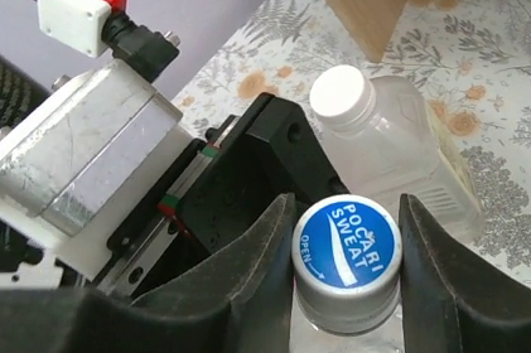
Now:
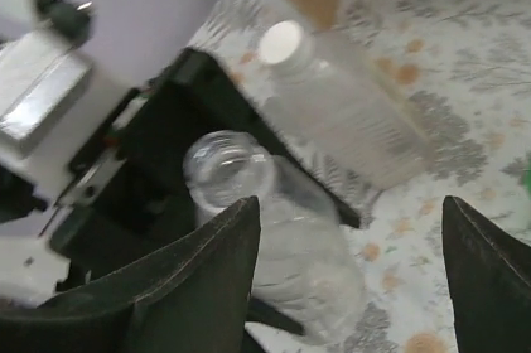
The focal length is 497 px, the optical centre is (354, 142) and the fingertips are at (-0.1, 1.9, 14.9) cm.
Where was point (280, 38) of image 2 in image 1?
[340, 85]
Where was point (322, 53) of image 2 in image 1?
[384, 108]
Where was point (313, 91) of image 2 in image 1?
[367, 146]
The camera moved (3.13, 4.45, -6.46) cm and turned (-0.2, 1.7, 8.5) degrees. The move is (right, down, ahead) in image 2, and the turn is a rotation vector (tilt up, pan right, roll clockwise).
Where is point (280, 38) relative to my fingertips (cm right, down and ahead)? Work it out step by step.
In image 1: (340, 85)
Lens distortion: small
Without the rotation = (340, 85) rotated by (0.2, -1.7, -8.5) degrees = (317, 87)
Shift in y = 87 - 38 = 49 px
Pixels from centre = 87 - 142 = -55 px
Depth = (focal length * move down - pixels from centre * move ahead) / shift = (497 * 4.45 - (-55) * (-6.46)) / 49 = (2211.65 - 355.3) / 49 = 1856.35 / 49 = 37.9 cm
Right of the camera = (x - centre x) * depth / focal length = (280 - 354) * 37.9 / 497 = -5.6 cm
Down from the camera = (y - centre y) * depth / focal length = (38 - 142) * 37.9 / 497 = -7.9 cm
From the fingertips = (right, down, depth) - fingertips = (-5.6, -7.9, 37.9) - (-0.1, 1.9, 14.9) = (-5.5, -9.8, 23.0) cm
If I closed now, would that point be between the fingertips? no
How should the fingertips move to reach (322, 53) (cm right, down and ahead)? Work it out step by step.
In image 1: (384, 108)
Lens distortion: small
Without the rotation = (384, 108) rotated by (0.2, -1.7, -8.5) degrees = (364, 103)
Shift in y = 103 - 53 = 50 px
Pixels from centre = 103 - 142 = -39 px
Depth = (focal length * move down - pixels from centre * move ahead) / shift = (497 * 4.45 - (-39) * (-6.46)) / 50 = (2211.65 - 251.94) / 50 = 1959.71 / 50 = 39.2 cm
Right of the camera = (x - centre x) * depth / focal length = (322 - 354) * 39.2 / 497 = -2.5 cm
Down from the camera = (y - centre y) * depth / focal length = (53 - 142) * 39.2 / 497 = -7.0 cm
From the fingertips = (right, down, depth) - fingertips = (-2.5, -7.0, 39.2) - (-0.1, 1.9, 14.9) = (-2.4, -8.9, 24.3) cm
If I closed now, would that point be between the fingertips? no
